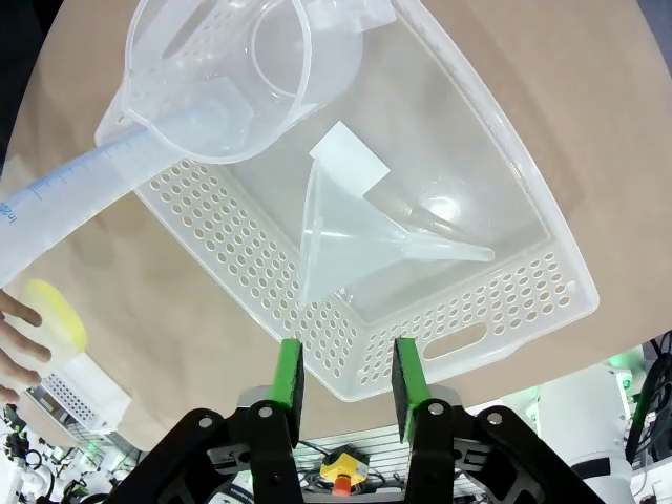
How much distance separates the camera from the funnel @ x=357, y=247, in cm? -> ~30.8 cm
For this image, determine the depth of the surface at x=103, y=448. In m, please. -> ~1.515 m
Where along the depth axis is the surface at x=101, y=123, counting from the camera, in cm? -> ~22.0 cm
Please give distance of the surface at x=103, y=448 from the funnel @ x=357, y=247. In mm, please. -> ~1972 mm
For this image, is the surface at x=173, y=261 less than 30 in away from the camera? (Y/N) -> Y
